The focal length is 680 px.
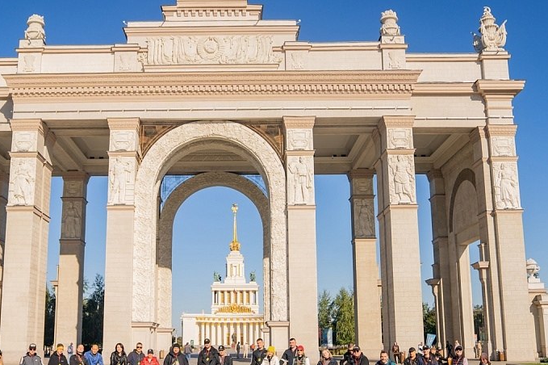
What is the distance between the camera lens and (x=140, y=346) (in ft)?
52.7

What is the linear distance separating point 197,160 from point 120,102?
288 inches

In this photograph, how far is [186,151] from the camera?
3173cm

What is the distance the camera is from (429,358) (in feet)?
48.0

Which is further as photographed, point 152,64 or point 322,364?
point 152,64

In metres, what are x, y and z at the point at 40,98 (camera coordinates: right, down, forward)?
(-10.49, -3.76, 30.02)

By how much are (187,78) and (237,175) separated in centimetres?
849

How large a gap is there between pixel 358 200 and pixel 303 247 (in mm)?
9504

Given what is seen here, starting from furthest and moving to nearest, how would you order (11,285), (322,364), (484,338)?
(484,338)
(11,285)
(322,364)

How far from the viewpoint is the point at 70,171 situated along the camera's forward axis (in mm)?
37362

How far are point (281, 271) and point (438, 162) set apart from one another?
1378 centimetres

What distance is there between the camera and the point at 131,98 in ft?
99.7

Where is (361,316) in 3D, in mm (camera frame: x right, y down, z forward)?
(4487, 6885, 35416)

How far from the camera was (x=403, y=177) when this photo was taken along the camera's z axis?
30.0m

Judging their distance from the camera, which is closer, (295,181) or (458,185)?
(295,181)

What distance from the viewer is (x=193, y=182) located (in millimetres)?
37500

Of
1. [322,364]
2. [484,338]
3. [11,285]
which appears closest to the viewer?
[322,364]

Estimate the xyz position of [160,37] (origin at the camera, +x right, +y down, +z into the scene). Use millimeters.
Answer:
(-5300, -6754, 31441)

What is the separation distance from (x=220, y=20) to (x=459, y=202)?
612 inches

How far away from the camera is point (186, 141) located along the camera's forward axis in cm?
3063

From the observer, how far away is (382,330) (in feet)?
125

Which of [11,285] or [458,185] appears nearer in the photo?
[11,285]

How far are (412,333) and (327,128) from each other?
32.6 ft
